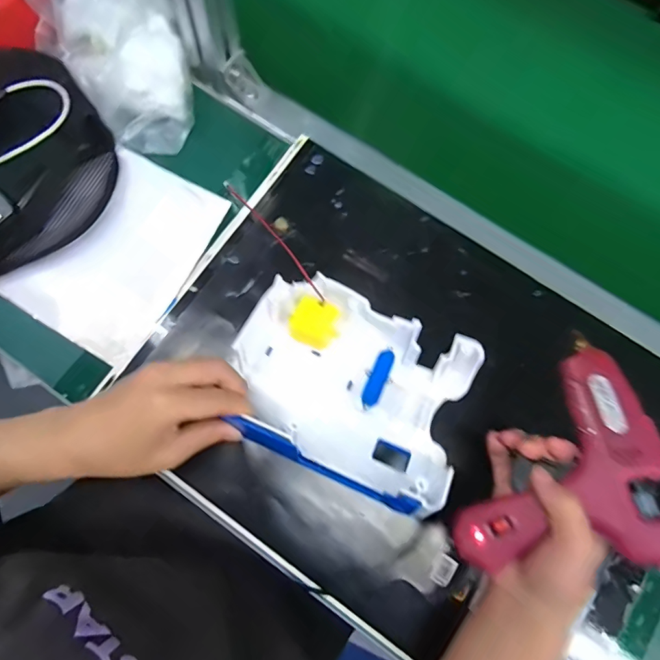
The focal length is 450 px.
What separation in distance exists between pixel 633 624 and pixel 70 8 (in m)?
0.77

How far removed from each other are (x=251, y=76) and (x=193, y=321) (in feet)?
0.91

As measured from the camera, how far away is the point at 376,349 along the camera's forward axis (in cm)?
38.8

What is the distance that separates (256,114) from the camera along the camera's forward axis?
49.9 centimetres

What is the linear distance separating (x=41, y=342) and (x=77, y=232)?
0.12m

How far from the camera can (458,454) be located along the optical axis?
1.516ft

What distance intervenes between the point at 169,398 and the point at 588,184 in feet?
3.53

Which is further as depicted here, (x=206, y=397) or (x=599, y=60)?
(x=599, y=60)

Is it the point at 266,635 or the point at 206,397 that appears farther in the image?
the point at 266,635

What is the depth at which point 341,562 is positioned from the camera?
0.41 m

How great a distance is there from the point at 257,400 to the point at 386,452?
11.2 cm

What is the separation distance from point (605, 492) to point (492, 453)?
3.16 inches

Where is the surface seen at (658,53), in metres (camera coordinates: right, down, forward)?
(0.623, -0.529, 0.867)

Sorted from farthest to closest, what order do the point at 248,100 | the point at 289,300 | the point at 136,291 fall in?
the point at 248,100 → the point at 136,291 → the point at 289,300

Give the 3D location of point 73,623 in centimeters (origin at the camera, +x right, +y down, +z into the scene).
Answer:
(-14.0, 15.9, 24.3)

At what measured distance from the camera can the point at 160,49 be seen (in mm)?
442

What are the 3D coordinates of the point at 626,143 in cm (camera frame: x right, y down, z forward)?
(62.5, -39.7, 97.0)

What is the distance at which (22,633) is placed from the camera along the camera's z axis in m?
0.21

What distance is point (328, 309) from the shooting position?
1.300ft

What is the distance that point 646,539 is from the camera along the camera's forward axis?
11.95 inches

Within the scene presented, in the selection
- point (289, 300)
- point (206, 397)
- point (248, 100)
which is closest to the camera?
point (206, 397)

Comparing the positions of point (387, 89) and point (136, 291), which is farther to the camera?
point (387, 89)

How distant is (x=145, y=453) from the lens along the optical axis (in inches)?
11.81
